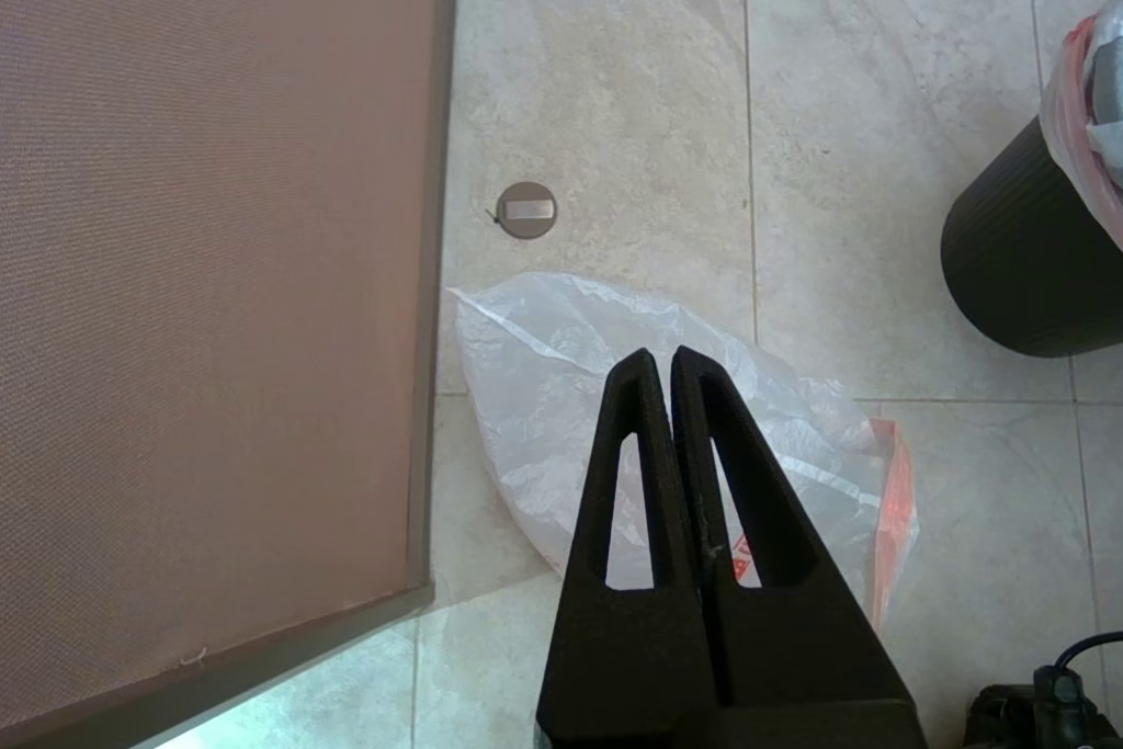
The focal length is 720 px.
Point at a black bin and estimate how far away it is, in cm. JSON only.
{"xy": [1047, 286], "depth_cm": 58.0}
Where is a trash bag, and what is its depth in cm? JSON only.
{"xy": [549, 327], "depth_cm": 53.3}
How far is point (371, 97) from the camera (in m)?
0.501
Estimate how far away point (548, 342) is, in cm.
53.1
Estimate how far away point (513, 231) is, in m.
0.700
